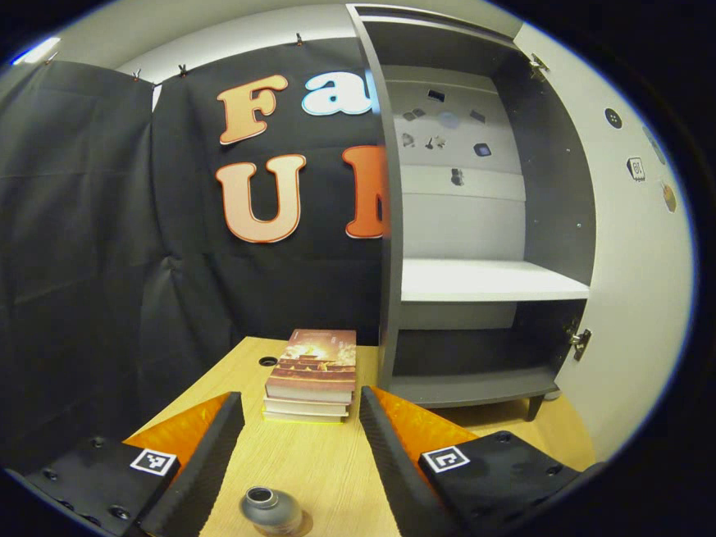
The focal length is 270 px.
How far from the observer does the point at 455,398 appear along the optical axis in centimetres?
37.8

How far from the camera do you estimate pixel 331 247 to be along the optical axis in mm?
778

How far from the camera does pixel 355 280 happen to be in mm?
795

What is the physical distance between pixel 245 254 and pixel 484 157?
0.79 metres

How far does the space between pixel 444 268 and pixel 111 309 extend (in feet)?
3.10

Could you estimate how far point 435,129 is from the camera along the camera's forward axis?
565 millimetres

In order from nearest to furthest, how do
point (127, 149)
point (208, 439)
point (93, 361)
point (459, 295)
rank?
point (208, 439)
point (459, 295)
point (93, 361)
point (127, 149)

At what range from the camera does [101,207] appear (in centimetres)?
51.2

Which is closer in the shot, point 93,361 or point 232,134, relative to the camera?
point 93,361

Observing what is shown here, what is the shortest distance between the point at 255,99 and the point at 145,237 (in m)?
0.71

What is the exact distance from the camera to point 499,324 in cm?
62.0

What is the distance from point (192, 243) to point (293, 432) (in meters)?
0.77

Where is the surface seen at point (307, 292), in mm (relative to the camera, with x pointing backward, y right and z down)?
(-807, -156, 85)

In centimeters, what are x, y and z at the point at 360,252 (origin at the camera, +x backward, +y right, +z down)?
(-77.6, 0.8, -5.5)

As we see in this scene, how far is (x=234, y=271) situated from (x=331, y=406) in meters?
0.59

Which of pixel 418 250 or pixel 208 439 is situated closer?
pixel 208 439

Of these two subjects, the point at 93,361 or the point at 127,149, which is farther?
the point at 127,149

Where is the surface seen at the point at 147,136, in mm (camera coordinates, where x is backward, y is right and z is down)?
(-672, -809, -639)

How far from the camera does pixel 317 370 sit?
47.9 centimetres

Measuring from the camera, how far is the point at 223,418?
9.5cm

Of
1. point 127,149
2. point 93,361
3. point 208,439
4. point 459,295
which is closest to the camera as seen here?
point 208,439

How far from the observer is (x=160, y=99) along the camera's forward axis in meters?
0.65

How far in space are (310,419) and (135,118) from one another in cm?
132.8
